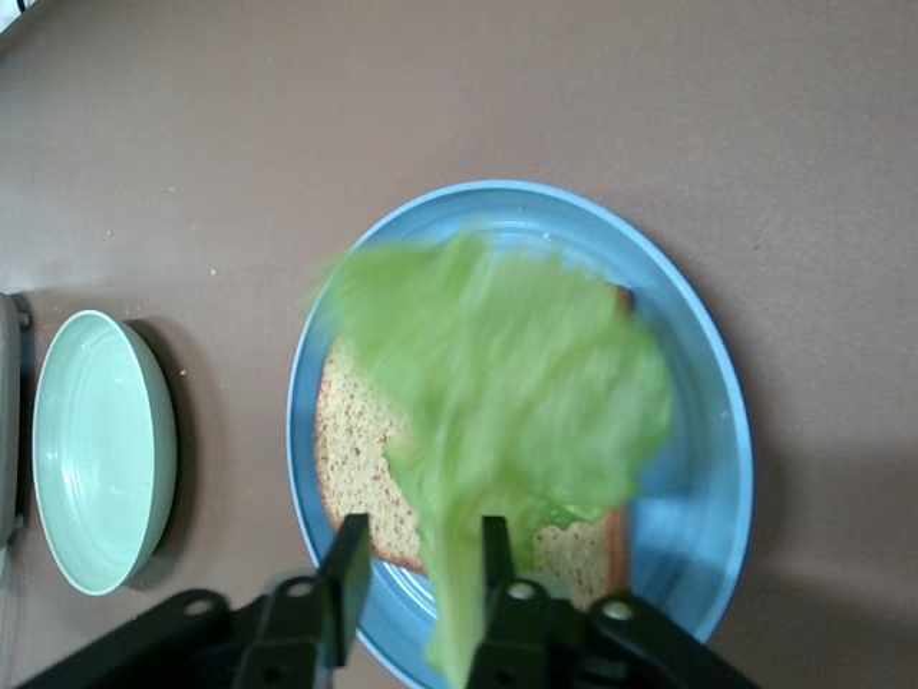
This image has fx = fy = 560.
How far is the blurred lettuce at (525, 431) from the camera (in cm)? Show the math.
Real span ≈ 10.4 cm
Edges: (391, 474), (670, 386)
Span in pixels = √((670 - 391)² + (474 - 386)²) = 293 px
Distance = focal length × real span / span in pixels = 560 × 10.4 / 293 = 19.9 cm
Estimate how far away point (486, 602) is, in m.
0.128
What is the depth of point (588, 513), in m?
0.178
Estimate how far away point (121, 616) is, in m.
0.411
